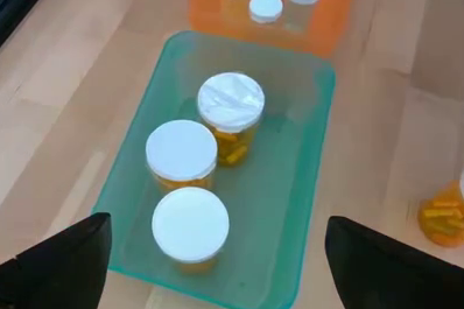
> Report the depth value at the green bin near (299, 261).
The green bin near (299, 261) sits about 277 millimeters away.
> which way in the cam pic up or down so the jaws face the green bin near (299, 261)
Down in the wrist-cam view.
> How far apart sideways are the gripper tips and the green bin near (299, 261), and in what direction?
About 73 millimeters right, I think.
